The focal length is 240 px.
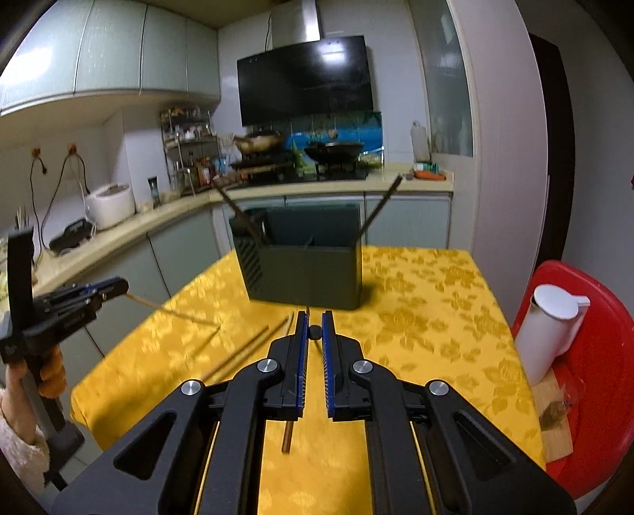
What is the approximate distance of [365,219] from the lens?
1.046m

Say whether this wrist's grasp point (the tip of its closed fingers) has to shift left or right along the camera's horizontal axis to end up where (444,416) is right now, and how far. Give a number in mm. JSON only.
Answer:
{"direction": "right", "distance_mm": 33}

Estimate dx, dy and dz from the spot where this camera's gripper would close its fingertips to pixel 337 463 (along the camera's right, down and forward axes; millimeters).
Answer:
(20, 159, 43)

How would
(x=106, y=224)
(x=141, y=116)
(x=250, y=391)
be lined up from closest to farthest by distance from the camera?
(x=250, y=391)
(x=106, y=224)
(x=141, y=116)

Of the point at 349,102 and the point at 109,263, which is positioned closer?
the point at 109,263

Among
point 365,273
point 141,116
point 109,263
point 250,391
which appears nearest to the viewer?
point 250,391

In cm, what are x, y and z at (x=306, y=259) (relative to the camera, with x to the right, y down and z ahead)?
(-1.3, 0.0, 37.1)

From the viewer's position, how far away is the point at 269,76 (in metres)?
1.194

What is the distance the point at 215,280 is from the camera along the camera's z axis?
54.0cm

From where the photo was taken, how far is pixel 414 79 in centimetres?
111.5

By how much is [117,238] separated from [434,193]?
1.263 meters

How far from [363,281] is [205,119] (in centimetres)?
166.8

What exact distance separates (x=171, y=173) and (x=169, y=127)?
0.305 m

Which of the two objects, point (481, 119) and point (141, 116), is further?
point (141, 116)

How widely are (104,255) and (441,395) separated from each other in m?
0.944

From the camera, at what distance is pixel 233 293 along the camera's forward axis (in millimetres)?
481

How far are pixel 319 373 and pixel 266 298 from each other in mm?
196

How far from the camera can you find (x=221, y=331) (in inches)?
14.71

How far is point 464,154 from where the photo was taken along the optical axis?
729 millimetres

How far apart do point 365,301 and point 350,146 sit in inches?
36.90

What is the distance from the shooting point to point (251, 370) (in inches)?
2.75

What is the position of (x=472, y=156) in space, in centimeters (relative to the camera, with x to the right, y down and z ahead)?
(53.4, -34.8, 64.3)

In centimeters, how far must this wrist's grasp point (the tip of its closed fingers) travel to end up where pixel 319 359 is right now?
20.3

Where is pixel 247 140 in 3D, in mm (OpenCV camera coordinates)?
(-349, -621, 1136)

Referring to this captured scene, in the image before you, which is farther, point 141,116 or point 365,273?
point 141,116

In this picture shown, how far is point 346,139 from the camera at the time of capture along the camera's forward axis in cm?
140.9

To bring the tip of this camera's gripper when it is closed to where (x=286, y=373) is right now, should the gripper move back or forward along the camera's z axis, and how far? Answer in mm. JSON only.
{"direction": "back", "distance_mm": 56}
